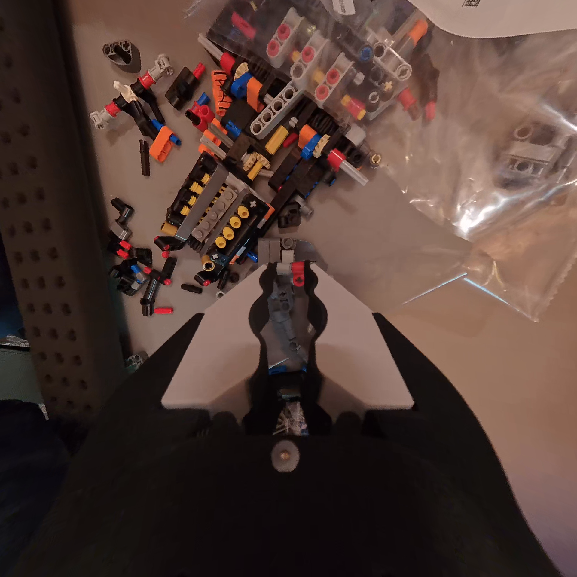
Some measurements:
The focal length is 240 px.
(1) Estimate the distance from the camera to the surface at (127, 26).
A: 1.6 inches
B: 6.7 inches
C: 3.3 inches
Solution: B
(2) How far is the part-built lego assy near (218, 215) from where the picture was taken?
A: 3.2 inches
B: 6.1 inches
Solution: B
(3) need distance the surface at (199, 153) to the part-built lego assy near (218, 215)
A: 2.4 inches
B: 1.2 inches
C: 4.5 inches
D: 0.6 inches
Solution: A
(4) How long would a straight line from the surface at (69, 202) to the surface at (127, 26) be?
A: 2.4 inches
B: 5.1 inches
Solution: B
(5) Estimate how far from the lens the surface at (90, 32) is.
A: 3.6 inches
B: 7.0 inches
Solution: B
